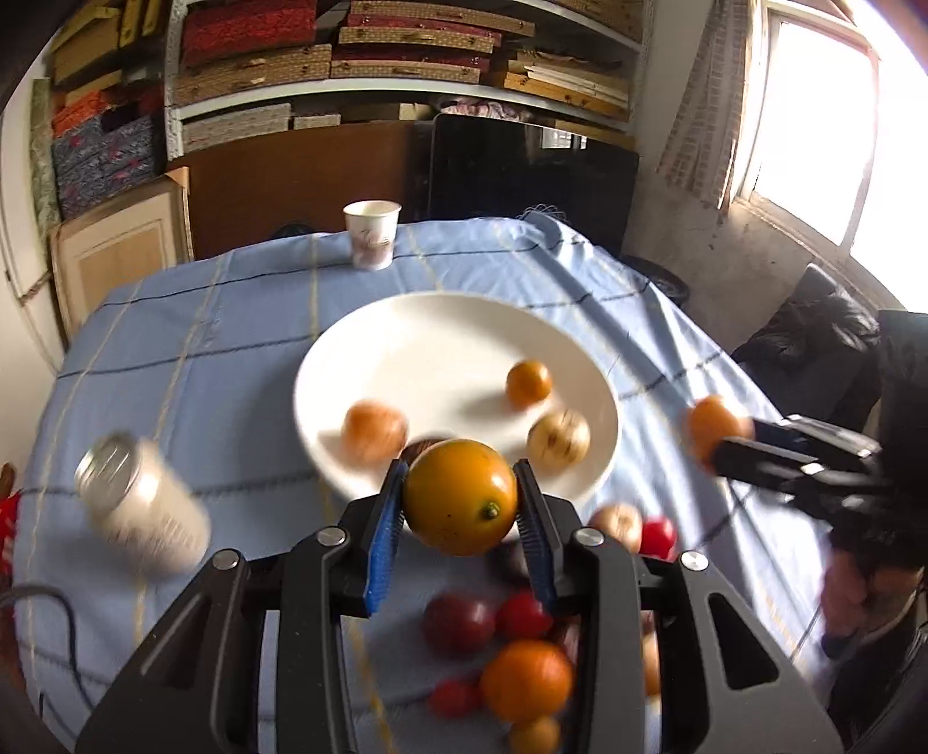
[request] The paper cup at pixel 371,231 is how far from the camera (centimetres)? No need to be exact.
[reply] 42 centimetres
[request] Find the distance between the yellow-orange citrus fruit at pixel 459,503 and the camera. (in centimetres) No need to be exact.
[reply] 9 centimetres
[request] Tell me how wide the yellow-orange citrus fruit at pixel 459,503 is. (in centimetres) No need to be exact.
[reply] 3 centimetres
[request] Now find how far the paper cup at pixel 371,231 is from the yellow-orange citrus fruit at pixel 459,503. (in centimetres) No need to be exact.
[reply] 41 centimetres
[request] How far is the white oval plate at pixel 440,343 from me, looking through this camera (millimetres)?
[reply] 348 millimetres
